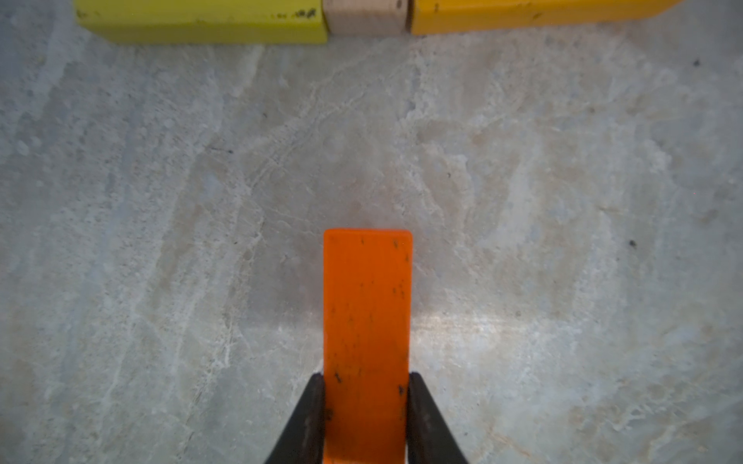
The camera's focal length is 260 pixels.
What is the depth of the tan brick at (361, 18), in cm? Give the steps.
Physical size ≈ 2.9 cm
Opposite edges: (325, 18), (407, 18)
Size in pixels = 407 - 325 = 82 px
Depth = focal length · physical size / size in pixels = 260 · 2.9 / 82 = 9.2 cm
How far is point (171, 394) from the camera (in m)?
0.14
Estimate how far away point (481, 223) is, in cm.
11.5
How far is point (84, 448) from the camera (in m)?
0.15
